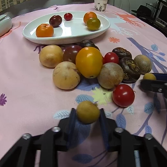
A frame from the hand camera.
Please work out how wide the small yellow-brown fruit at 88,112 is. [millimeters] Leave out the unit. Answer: 27
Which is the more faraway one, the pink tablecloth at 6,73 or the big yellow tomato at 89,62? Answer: pink tablecloth
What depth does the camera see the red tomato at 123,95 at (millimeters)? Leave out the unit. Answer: 121
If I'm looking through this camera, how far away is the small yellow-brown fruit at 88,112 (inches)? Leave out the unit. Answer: 4.2
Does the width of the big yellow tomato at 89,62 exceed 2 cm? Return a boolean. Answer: True
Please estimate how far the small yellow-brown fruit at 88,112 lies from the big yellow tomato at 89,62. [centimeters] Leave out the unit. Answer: 5.9
